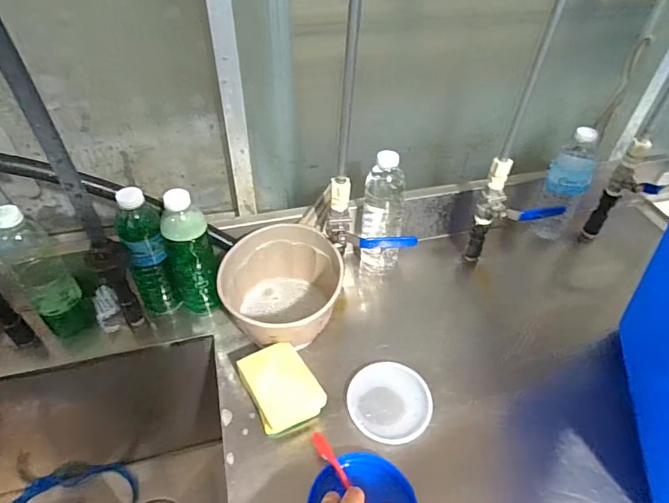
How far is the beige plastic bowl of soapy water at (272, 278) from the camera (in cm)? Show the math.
Edge pixels: (216, 286), (342, 286)
True size: about 18.3 cm
Apparent size = 342 - 216 = 126 px
Focal length: about 440 px
Distance from the camera = focal length * true size / apparent size = 440 * 18.3 / 126 = 63.9 cm
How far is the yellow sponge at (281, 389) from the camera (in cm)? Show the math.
Edge pixels: (266, 347), (302, 425)
True size: about 11.0 cm
Apparent size = sqrt((302 - 266)^2 + (425 - 347)^2) = 86 px
Distance from the camera = focal length * true size / apparent size = 440 * 11.0 / 86 = 56.3 cm
